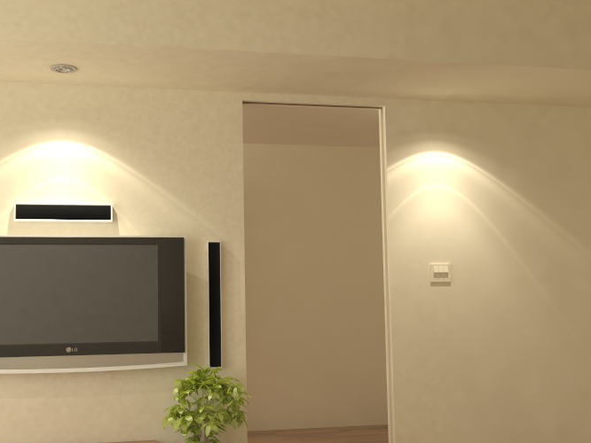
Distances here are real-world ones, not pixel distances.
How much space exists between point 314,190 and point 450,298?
3.45 meters

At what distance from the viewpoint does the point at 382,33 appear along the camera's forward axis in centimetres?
434

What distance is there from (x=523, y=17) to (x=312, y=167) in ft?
13.2

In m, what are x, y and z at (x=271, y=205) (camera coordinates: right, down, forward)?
(-0.25, -0.17, 8.26)

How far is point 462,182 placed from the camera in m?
5.25

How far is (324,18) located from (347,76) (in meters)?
0.48

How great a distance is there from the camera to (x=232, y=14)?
163 inches

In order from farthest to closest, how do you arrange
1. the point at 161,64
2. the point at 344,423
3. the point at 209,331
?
the point at 344,423
the point at 209,331
the point at 161,64

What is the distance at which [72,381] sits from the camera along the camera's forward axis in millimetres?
4457

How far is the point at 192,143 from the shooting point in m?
4.80

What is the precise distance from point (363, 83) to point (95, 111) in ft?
5.32

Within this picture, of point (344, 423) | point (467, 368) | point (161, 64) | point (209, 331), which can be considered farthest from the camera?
point (344, 423)

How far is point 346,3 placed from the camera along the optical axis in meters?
4.31

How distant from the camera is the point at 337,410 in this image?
8.21 m

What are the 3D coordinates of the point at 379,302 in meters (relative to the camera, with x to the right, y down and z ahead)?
(0.89, 0.87, 8.46)

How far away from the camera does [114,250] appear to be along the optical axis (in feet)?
14.7

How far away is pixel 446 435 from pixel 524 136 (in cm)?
205

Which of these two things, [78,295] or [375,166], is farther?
[375,166]

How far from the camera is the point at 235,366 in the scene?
472 cm

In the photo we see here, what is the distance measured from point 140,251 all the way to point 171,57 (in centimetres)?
113

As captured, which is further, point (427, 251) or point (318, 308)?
point (318, 308)

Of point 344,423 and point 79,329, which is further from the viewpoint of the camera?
point 344,423

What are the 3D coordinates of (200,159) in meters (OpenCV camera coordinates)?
(-0.58, -0.38, 4.80)
